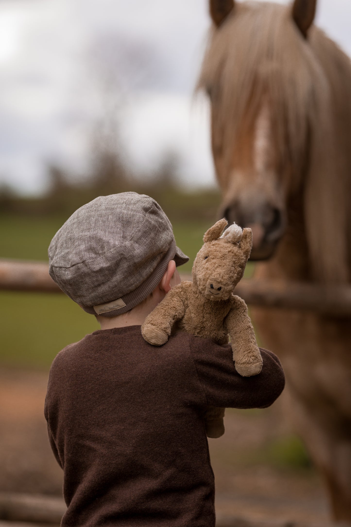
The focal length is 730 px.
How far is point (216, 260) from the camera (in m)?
0.96
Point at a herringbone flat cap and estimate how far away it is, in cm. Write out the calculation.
Pixel: (114, 252)
Edge pixels: (61, 288), (166, 216)
Span in pixels = √((166 − 61)² + (288 − 216)²) = 127 px
True span ≈ 17.7 cm
Distance = focal length × true span / span in pixels = 730 × 17.7 / 127 = 101.7 cm
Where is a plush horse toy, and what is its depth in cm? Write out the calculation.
Pixel: (212, 306)
Edge pixels: (208, 436), (219, 221)
Span in pixels = √((219 − 208)² + (436 − 221)²) = 215 px
True span ≈ 29.3 cm
Distance = focal length × true span / span in pixels = 730 × 29.3 / 215 = 99.5 cm
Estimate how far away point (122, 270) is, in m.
1.00
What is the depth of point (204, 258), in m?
0.98
